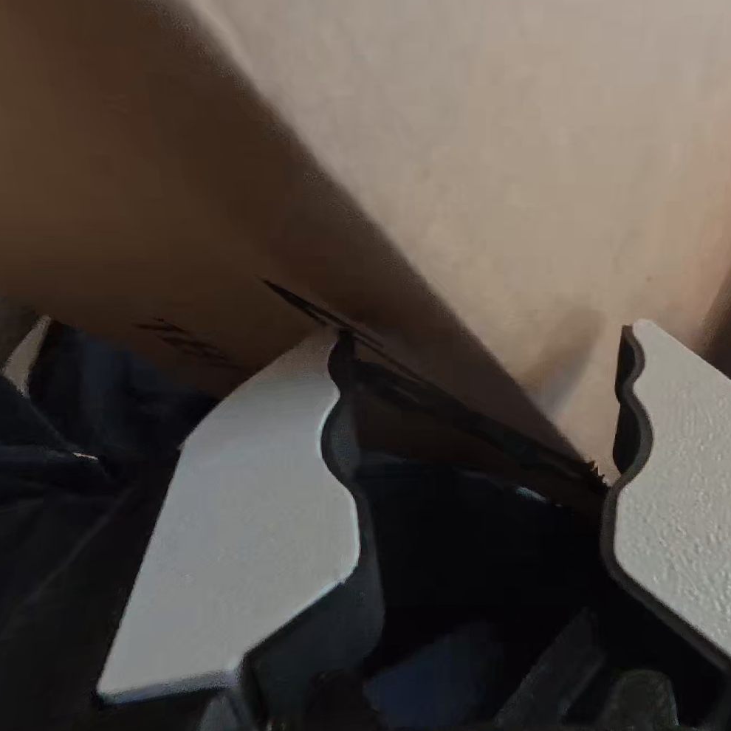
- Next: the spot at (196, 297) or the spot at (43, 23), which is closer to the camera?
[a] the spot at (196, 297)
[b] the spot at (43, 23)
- [b] the spot at (43, 23)
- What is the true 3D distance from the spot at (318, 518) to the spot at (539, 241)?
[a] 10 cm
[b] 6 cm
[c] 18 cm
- [b] 6 cm
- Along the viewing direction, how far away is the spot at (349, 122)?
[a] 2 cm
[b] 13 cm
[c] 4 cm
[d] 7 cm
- [d] 7 cm
